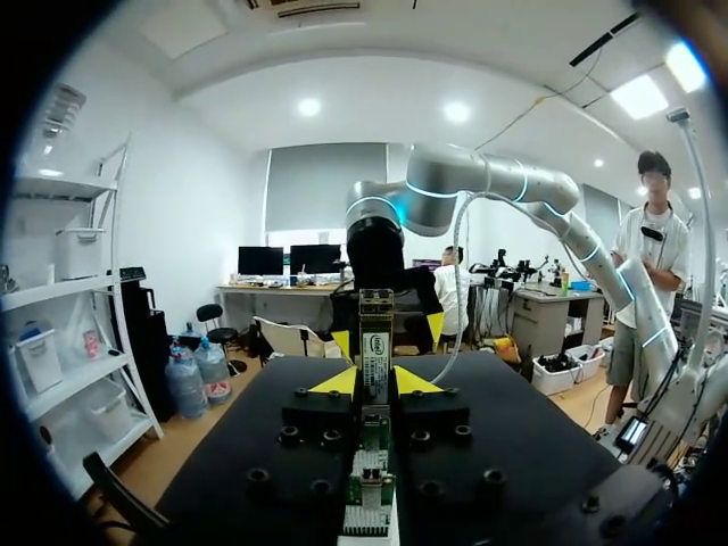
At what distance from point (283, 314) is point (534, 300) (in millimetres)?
2894

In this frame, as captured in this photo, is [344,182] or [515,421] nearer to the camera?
[515,421]

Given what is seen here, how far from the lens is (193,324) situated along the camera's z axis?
1.881m

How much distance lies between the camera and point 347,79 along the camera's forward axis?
1.534 metres

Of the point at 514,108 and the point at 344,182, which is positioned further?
the point at 344,182

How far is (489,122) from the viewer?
203.8 cm

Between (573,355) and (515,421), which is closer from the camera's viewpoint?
(515,421)

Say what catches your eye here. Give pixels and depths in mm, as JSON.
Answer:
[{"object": "optical module", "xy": [375, 340], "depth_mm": 99}]

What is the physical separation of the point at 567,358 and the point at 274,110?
363.0 centimetres

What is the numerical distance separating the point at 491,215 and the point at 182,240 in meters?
3.703

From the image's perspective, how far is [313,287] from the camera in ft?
8.159

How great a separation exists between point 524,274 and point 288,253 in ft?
9.059

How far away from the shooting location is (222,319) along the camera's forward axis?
2.399m

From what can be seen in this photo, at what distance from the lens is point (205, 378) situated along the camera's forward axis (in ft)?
4.150

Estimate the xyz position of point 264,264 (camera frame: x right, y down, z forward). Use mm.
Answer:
(-1366, -171, 2737)

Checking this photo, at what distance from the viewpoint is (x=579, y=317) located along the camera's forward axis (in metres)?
1.681

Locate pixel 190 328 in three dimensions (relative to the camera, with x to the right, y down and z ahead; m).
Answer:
(-1.694, 0.457, 1.685)

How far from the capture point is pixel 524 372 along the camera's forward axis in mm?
1633
